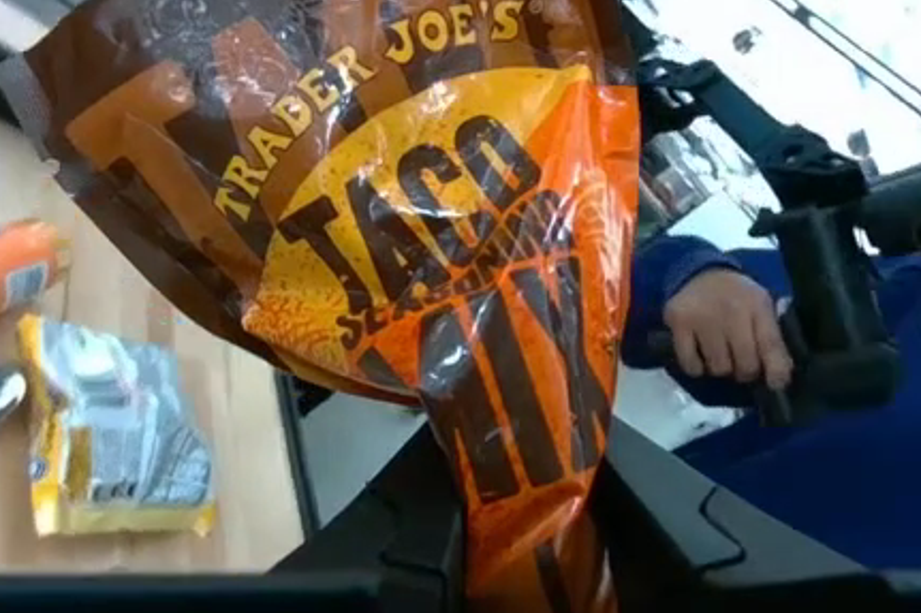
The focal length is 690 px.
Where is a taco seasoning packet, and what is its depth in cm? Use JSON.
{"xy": [325, 105], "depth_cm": 8.1}
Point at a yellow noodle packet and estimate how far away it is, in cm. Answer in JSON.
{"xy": [120, 462], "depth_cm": 36.9}
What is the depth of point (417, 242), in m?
0.08
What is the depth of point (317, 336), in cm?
7.8
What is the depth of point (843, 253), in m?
0.38
